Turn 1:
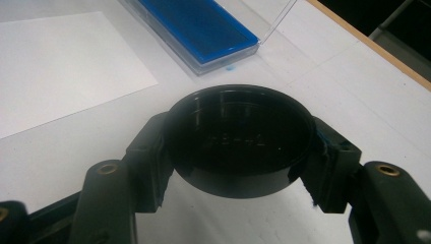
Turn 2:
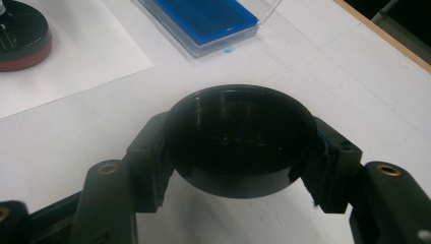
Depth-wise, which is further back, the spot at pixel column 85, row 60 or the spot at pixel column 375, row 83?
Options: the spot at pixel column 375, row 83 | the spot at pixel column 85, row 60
the spot at pixel column 375, row 83
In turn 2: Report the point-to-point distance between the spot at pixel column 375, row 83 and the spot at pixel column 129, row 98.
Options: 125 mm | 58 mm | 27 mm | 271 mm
271 mm
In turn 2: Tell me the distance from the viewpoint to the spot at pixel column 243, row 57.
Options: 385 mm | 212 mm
212 mm
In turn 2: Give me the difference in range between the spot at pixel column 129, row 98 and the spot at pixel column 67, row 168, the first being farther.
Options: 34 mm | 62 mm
34 mm
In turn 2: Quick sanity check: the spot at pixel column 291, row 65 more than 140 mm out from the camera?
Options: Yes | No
Yes
